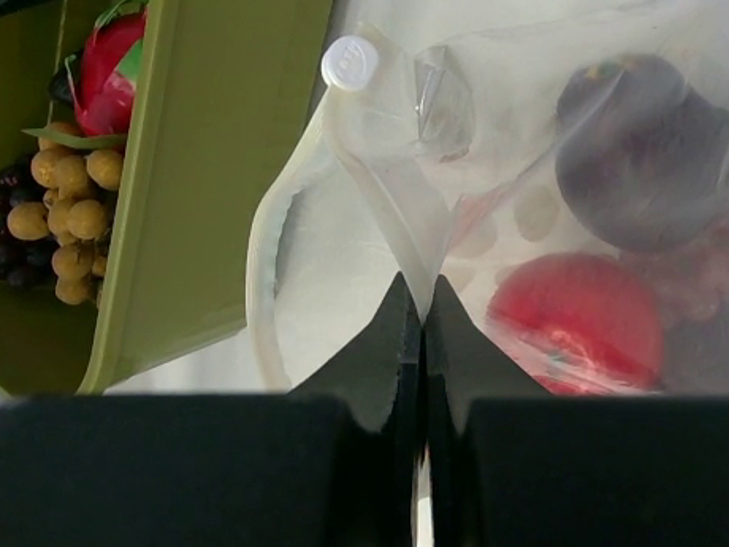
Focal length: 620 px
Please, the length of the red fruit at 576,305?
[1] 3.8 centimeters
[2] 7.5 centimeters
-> 2
